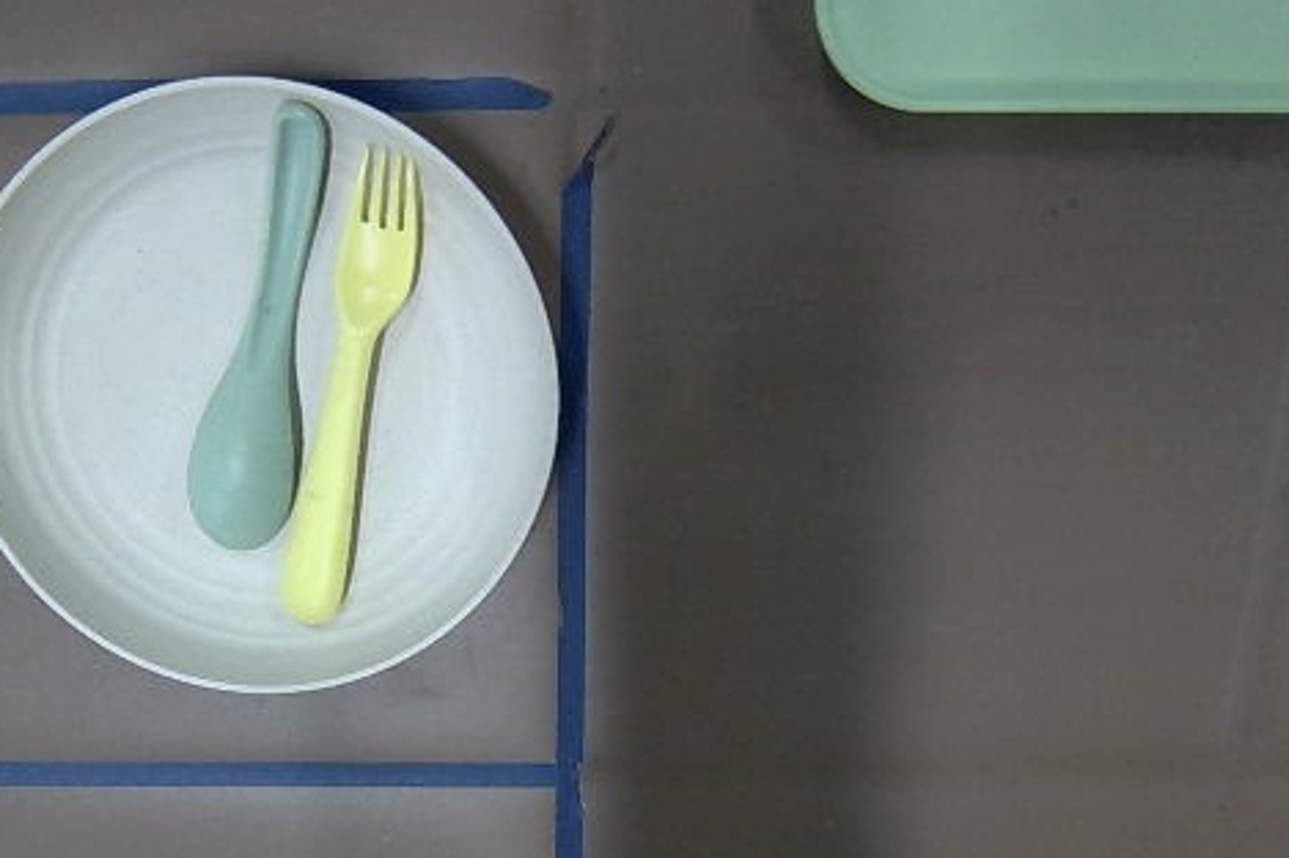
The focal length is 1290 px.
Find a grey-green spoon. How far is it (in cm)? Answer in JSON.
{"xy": [243, 449], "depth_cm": 44.8}
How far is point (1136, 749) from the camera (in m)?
0.478
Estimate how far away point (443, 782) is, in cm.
49.5
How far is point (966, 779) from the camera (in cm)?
48.4
